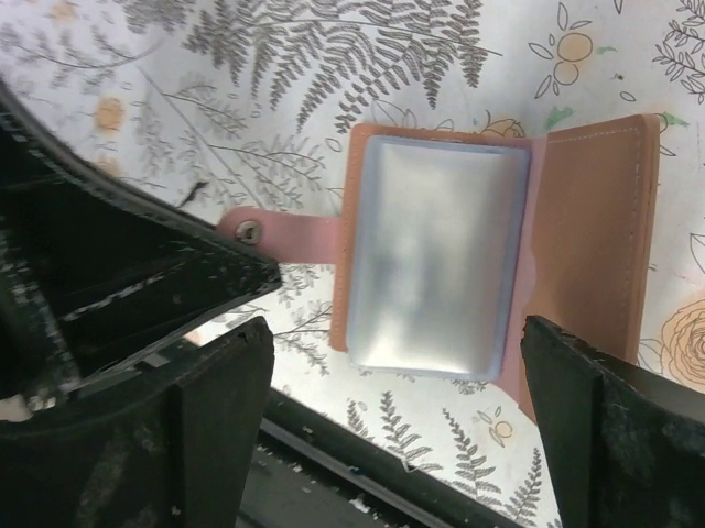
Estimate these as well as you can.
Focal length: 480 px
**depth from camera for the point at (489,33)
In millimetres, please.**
About 191 millimeters.

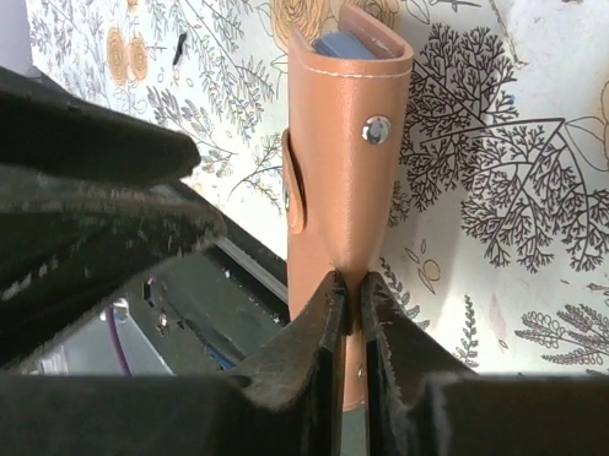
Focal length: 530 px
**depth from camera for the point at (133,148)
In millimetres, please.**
About 190 millimeters.

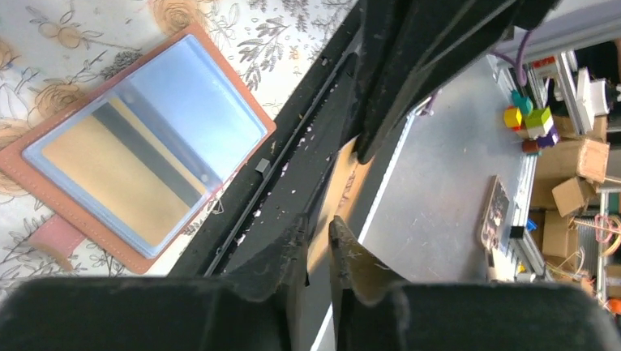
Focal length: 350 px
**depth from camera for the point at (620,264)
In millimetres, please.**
About 2964 millimeters.

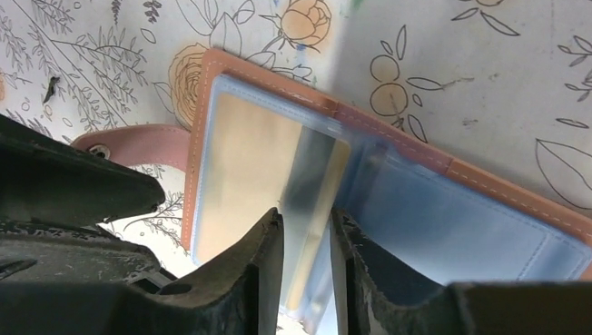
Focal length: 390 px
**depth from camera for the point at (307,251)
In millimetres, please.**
About 161 millimeters.

